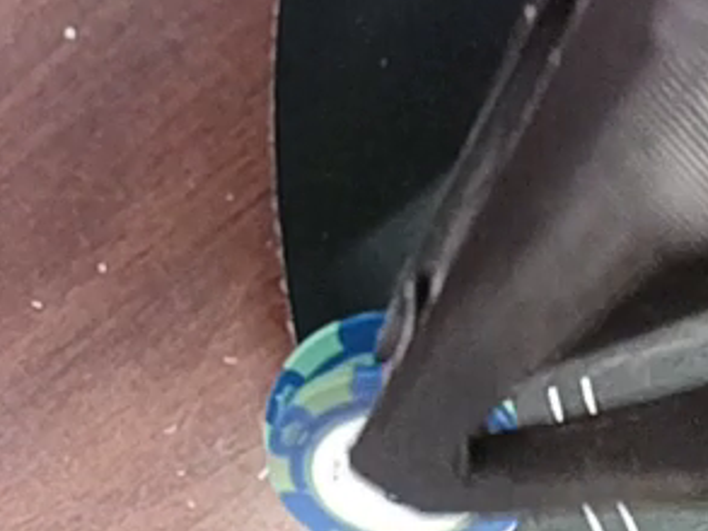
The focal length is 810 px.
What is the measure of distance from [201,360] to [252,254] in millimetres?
23

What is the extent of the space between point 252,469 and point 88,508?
37 millimetres

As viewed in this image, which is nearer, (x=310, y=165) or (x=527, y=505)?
(x=527, y=505)

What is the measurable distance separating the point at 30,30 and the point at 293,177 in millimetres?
59

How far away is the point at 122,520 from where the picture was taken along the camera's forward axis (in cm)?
15.9

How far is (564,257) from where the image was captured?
62mm

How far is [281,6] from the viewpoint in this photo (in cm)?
14.2

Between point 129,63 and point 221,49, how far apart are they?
1.8cm

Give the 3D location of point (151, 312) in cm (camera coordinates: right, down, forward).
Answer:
(-3.9, 0.9, 15.2)

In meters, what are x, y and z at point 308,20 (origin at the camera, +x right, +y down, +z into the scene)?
(-0.008, -0.044, 0.142)

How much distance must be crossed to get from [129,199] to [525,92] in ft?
0.301

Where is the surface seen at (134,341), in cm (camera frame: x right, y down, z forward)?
(-4.2, 1.5, 15.3)

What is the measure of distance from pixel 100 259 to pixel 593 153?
11.6 cm

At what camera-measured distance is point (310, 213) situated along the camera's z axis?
0.485 feet

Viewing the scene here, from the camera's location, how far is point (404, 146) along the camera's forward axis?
0.146 metres

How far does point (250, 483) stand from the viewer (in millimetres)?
158

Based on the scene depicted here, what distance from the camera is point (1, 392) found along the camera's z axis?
0.155 meters

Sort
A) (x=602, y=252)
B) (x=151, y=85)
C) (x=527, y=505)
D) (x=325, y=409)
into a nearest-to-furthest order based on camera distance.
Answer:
1. (x=602, y=252)
2. (x=527, y=505)
3. (x=325, y=409)
4. (x=151, y=85)

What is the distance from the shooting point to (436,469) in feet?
0.323

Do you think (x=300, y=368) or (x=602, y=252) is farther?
(x=300, y=368)

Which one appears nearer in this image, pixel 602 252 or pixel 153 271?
pixel 602 252

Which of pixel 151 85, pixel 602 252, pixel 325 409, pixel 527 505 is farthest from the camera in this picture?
pixel 151 85

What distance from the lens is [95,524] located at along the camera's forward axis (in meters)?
0.160
